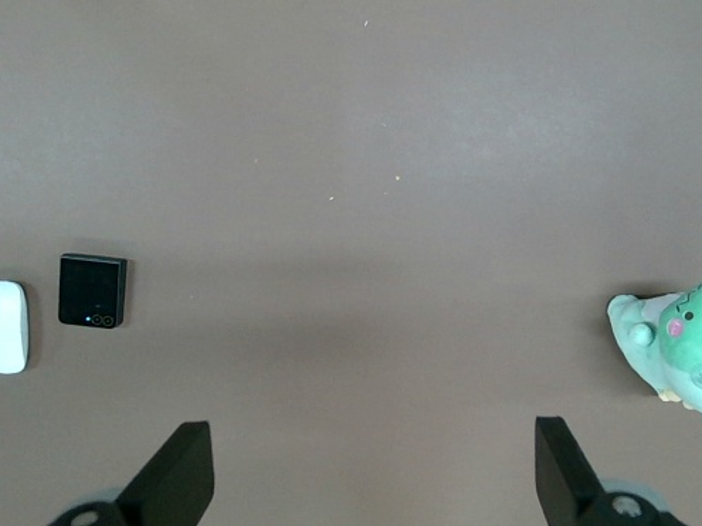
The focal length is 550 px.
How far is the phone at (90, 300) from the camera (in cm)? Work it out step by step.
True span ≈ 8.7 cm
Edge pixels: (89, 327), (94, 255)
Span in pixels = √((94 − 89)² + (327 − 255)²) = 72 px
Distance = focal length × true span / span in pixels = 550 × 8.7 / 72 = 66.5 cm
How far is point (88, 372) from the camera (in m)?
0.67
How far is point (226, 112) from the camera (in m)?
0.64
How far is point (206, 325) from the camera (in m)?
0.66
